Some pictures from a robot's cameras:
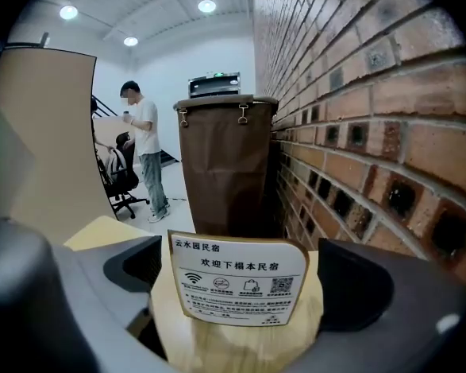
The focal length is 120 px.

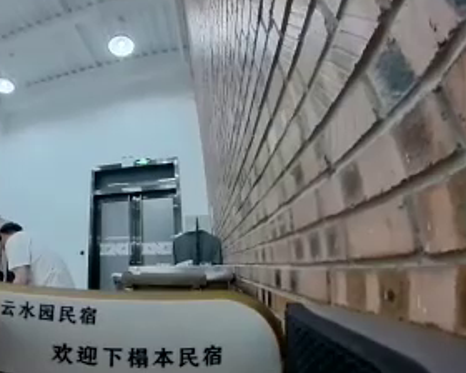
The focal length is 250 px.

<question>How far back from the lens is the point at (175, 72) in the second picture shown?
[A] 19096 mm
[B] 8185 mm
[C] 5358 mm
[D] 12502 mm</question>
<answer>[C]</answer>
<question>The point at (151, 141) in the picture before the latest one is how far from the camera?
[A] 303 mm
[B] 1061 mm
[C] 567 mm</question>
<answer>[B]</answer>
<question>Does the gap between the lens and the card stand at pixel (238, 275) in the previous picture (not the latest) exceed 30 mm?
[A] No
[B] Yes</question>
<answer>[B]</answer>
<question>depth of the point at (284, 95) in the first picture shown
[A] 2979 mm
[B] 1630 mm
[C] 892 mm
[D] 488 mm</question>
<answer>[D]</answer>
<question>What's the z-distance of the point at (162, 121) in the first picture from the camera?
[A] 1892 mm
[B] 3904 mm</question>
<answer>[B]</answer>
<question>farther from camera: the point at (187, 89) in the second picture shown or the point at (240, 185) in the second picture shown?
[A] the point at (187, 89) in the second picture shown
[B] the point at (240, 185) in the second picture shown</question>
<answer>[A]</answer>
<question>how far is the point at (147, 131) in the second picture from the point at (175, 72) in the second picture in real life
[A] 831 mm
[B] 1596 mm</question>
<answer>[B]</answer>
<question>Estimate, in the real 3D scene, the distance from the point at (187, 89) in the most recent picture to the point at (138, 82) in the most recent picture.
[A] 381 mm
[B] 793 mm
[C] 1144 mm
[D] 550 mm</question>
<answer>[C]</answer>
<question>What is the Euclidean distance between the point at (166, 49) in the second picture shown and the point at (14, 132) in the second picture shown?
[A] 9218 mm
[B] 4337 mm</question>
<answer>[B]</answer>
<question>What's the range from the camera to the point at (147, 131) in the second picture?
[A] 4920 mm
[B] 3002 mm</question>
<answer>[A]</answer>
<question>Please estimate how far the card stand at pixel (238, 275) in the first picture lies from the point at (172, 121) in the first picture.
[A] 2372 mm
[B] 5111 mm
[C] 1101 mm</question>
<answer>[B]</answer>
